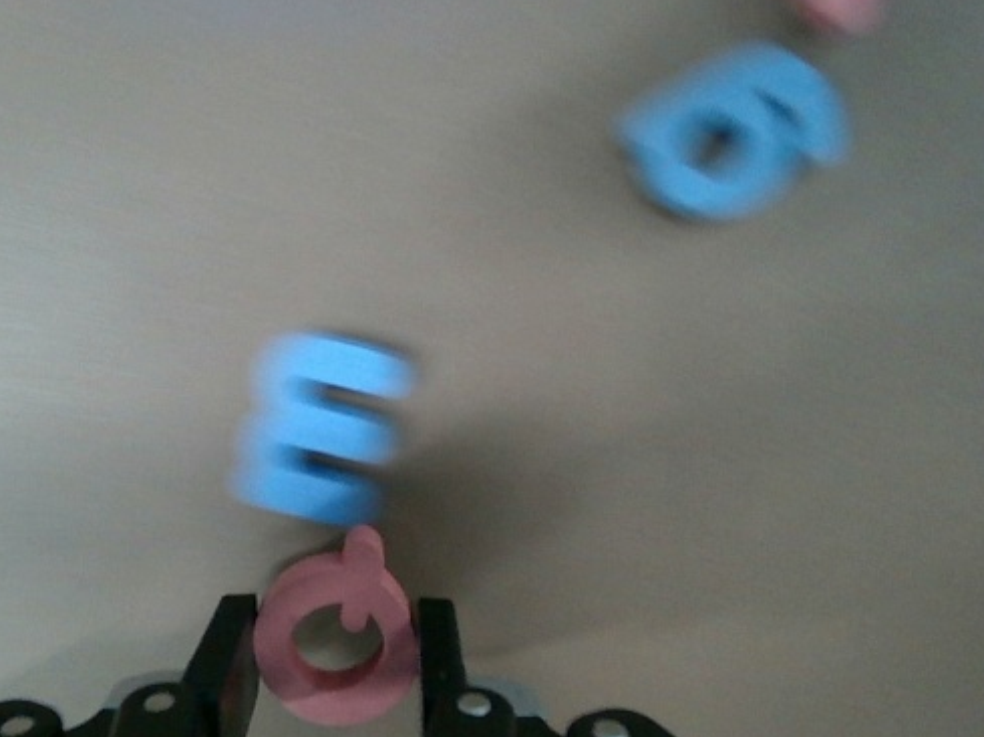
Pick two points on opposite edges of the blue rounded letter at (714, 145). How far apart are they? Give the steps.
Actual size ~ 3.5 cm
Opposite edges: (644, 190), (823, 78)
Apparent size = sqrt((823 - 644)**2 + (190 - 78)**2) = 211 px
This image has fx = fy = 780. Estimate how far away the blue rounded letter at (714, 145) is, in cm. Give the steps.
Distance from the camera = focal length * actual size / apparent size = 780 * 3.5 / 211 = 12.9 cm
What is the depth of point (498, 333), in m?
0.154
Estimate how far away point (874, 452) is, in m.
0.154
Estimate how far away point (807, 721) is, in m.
0.164
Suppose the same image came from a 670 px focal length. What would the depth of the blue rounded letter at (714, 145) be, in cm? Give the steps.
Distance from the camera = focal length * actual size / apparent size = 670 * 3.5 / 211 = 11.1 cm
